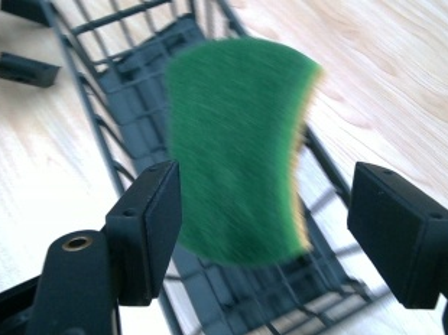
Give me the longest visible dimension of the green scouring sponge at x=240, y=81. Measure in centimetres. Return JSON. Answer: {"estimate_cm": 9.8}
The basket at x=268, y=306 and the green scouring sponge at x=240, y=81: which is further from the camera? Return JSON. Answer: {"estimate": "basket"}
